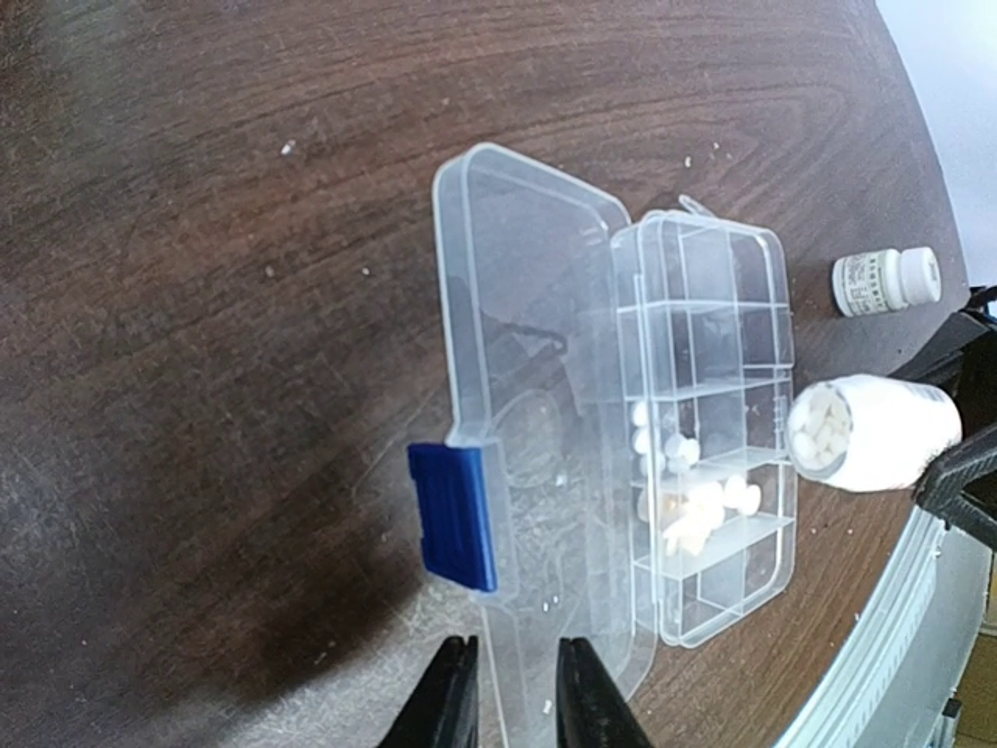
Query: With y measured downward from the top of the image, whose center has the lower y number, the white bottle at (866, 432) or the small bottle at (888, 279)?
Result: the small bottle
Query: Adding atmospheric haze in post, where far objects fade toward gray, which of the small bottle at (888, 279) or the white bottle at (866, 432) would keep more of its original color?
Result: the white bottle
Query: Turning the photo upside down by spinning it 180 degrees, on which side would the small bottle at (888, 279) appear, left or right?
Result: left
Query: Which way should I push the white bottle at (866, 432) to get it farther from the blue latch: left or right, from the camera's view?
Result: right
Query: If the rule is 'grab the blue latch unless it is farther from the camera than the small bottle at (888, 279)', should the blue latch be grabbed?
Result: yes
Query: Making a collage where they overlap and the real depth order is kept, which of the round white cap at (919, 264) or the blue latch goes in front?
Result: the blue latch
